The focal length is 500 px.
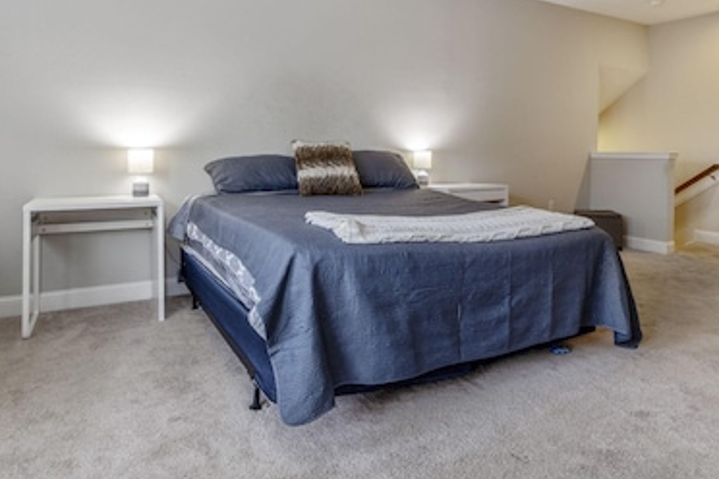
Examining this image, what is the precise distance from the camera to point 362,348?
1766mm

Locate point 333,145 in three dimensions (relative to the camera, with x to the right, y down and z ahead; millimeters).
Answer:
(-180, -657, 3351)

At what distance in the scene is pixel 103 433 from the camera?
1.83m

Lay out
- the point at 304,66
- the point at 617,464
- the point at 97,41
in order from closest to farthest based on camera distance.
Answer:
the point at 617,464
the point at 97,41
the point at 304,66

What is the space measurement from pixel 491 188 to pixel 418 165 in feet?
2.18

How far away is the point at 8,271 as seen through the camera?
9.68 feet

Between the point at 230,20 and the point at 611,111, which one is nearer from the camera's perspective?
the point at 230,20

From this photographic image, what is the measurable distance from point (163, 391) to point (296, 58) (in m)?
2.44

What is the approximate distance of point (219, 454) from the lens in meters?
1.71

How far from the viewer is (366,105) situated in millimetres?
3922

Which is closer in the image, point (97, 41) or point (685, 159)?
point (97, 41)

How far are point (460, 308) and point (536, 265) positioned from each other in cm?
42

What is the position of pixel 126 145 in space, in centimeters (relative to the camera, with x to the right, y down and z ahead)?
(-148, -61, 311)

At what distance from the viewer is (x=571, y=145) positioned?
5.24m

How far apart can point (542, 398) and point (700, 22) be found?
515 centimetres

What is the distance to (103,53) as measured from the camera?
2942 mm

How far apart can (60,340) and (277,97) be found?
2.01m

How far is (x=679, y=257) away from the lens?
4.61 m

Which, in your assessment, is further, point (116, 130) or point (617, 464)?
point (116, 130)

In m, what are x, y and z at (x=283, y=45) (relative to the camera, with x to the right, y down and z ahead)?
(-0.56, -1.43, 3.48)

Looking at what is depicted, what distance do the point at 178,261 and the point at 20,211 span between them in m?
0.96

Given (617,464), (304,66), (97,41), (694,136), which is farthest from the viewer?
(694,136)

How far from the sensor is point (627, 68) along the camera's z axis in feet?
17.9
